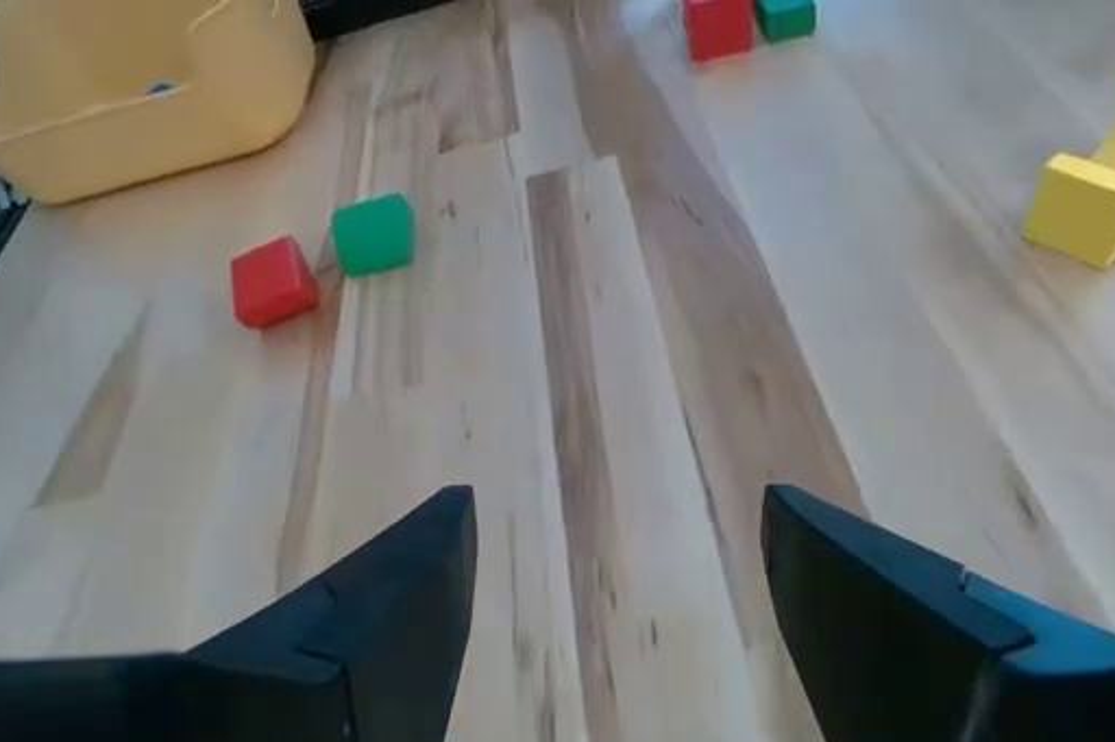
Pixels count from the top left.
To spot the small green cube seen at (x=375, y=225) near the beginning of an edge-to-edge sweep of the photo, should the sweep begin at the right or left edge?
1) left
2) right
1) left
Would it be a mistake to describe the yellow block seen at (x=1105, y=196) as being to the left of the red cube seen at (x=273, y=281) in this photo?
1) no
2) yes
2) yes
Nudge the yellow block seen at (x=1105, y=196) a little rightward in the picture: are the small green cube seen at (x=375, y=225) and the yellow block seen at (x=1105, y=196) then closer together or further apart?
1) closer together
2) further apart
2) further apart
